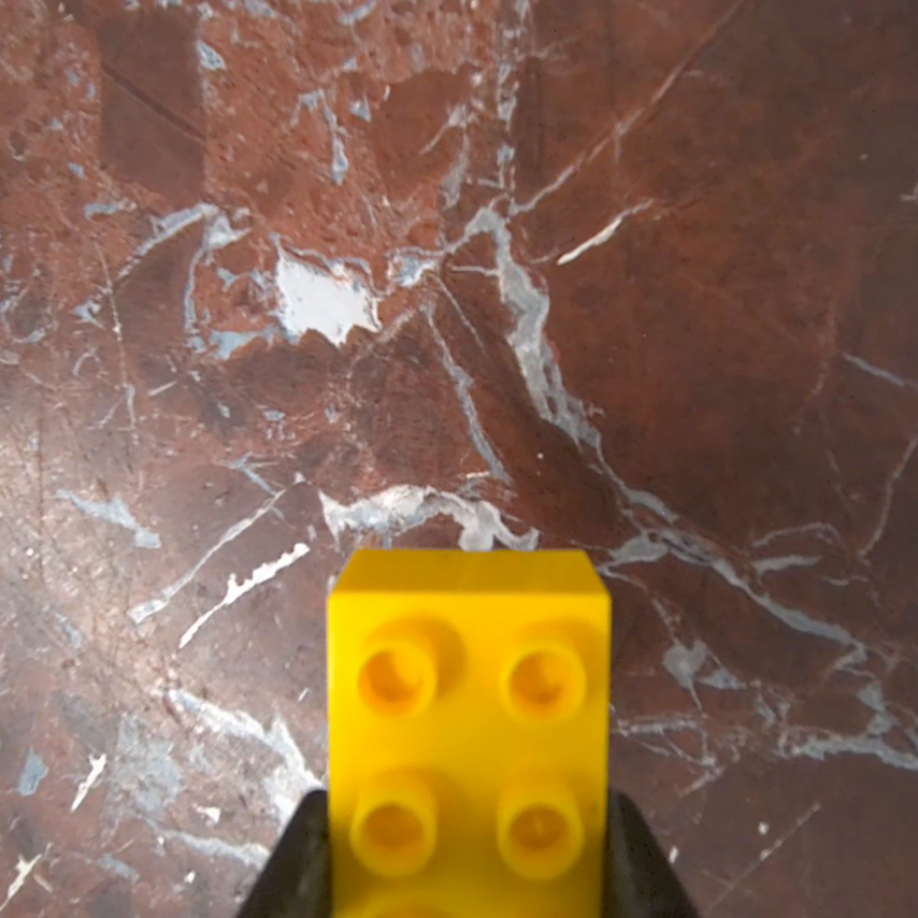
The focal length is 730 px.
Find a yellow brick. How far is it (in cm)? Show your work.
Position in the image: (467, 639)
Endpoints: (329, 799), (604, 799)
Apparent span = 604 - 329 = 275 px
Real span ≈ 3.1 cm
Depth = focal length * real span / apparent span = 730 * 3.1 / 275 = 8.2 cm
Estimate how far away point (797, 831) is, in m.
0.15
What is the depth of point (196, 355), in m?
0.14
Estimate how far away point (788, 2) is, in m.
0.13
